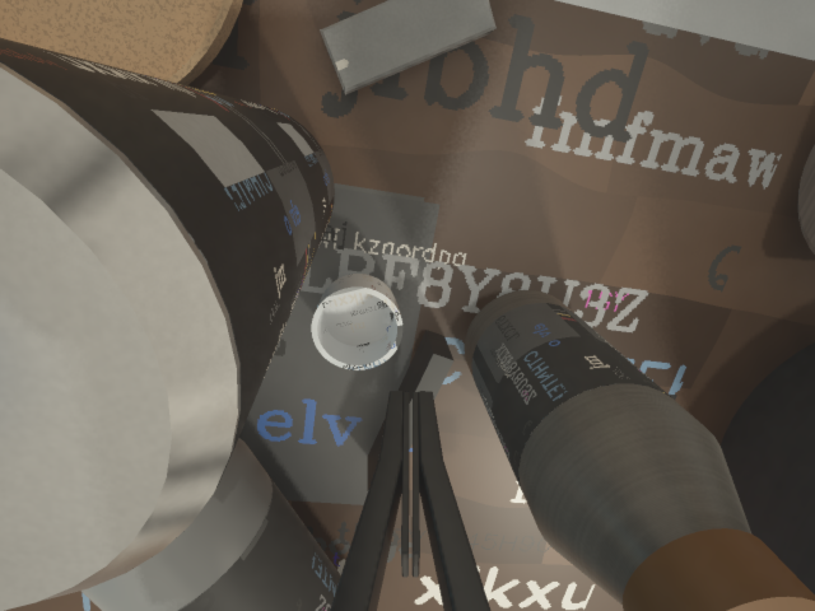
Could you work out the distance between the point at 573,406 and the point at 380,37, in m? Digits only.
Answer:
0.119
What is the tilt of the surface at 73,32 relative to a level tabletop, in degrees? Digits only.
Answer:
0
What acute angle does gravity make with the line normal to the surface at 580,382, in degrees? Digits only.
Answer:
90
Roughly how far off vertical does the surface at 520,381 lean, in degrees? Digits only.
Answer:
0
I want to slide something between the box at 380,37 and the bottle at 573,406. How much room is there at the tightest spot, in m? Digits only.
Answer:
0.088
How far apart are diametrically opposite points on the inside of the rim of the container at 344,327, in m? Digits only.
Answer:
0.028
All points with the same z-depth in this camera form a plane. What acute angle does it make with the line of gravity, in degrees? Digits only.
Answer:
68
